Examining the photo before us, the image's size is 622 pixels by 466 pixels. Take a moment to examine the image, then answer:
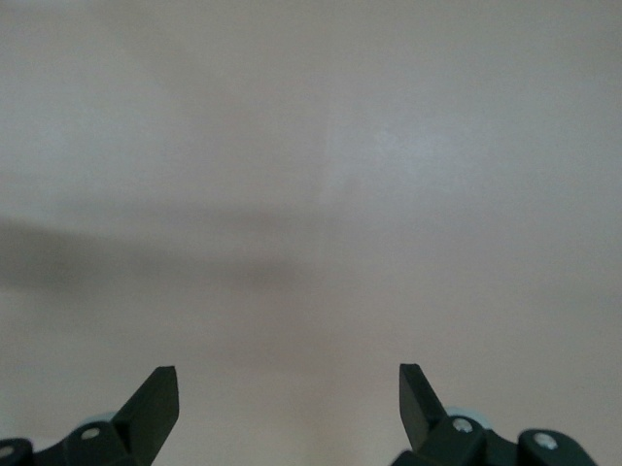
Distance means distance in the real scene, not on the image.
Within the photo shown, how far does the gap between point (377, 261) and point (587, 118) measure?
1.250ft

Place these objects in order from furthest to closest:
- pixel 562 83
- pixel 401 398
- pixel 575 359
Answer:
pixel 575 359 → pixel 562 83 → pixel 401 398

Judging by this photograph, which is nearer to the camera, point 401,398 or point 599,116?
point 401,398

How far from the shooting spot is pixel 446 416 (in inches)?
4.52

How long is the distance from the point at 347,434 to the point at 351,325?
205 millimetres

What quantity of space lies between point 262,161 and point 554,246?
1.583 feet

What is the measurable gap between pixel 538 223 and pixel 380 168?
0.27 meters

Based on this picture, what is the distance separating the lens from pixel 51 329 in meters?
0.67

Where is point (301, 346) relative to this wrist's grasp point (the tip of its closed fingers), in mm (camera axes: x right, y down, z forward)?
(-9, 131, 480)

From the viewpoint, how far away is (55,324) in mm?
664

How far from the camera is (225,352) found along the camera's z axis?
2.143 feet

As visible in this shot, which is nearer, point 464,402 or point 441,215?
point 441,215

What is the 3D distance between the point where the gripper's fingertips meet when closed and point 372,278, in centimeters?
46.7

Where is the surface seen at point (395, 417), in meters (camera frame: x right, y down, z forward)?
(0.143, 0.321, 0.653)

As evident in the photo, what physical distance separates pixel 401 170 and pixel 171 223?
38.5cm

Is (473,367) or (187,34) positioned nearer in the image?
(187,34)

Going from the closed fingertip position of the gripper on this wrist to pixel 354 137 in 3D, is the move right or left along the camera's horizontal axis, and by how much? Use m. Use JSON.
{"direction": "right", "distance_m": 0.074}

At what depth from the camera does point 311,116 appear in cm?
58.4

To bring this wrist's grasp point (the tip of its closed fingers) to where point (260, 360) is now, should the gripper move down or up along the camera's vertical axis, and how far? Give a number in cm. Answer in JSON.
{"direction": "down", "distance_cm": 16.0}

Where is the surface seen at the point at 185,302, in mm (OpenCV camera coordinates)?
(-220, 116, 643)

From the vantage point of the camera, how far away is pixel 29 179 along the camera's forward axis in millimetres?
626

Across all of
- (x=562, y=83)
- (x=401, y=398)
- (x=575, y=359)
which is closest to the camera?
(x=401, y=398)

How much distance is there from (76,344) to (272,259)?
39.2cm

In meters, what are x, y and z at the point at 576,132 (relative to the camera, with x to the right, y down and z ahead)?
(0.399, -0.155, 0.564)

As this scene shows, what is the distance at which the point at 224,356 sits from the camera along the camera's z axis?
2.147ft

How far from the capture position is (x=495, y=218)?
1.942ft

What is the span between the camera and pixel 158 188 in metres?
0.62
